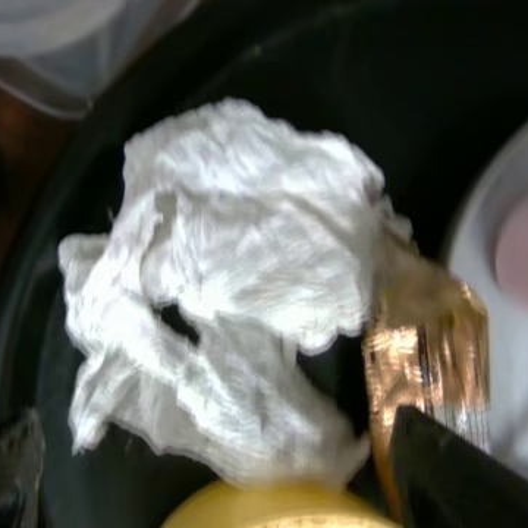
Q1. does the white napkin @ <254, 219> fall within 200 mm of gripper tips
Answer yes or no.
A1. Yes

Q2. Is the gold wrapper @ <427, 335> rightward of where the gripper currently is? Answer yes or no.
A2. Yes

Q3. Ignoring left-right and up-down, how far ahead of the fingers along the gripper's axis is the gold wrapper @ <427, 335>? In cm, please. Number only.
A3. 5.5

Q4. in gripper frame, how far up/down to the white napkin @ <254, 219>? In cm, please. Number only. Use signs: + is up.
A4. 2.1

